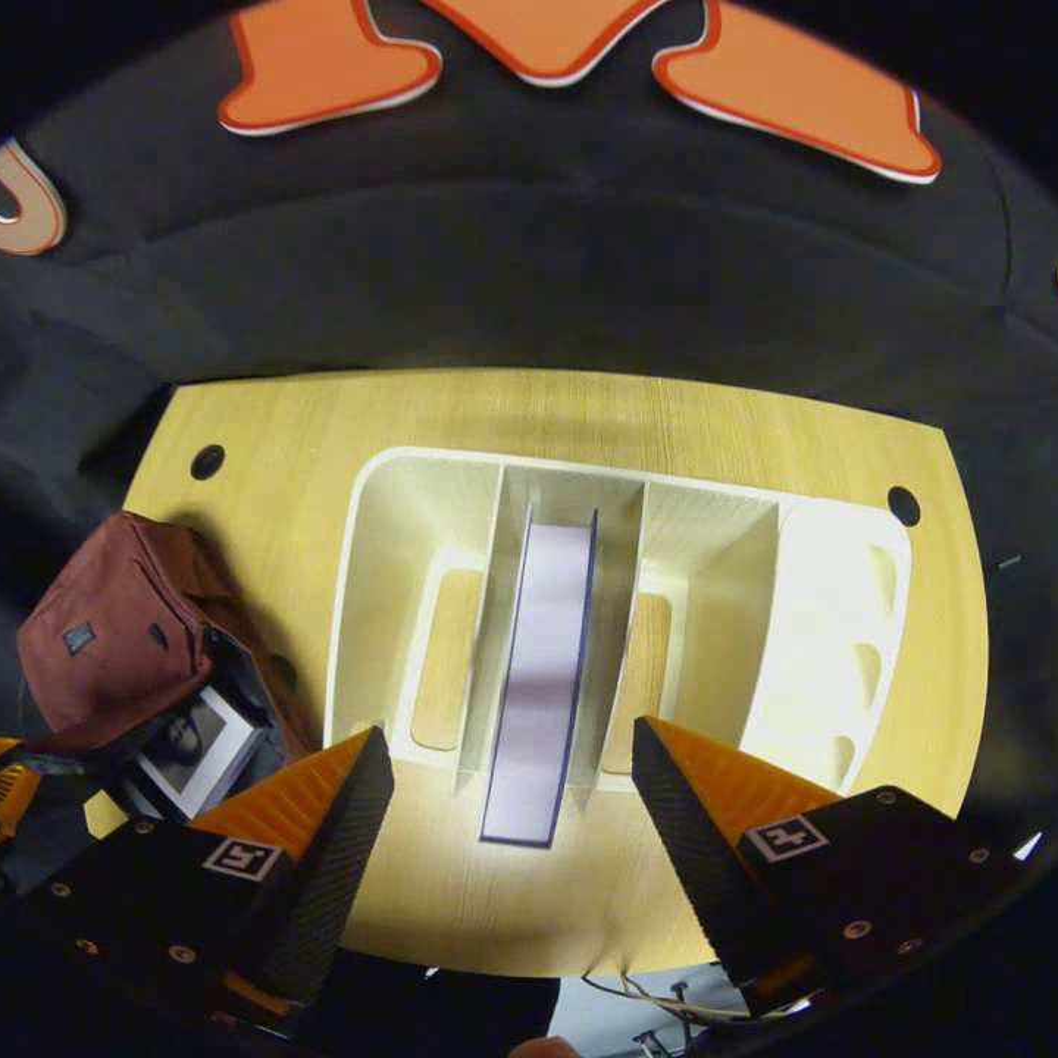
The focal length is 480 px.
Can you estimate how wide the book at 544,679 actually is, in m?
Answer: 0.029
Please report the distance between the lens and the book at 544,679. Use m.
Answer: 0.175
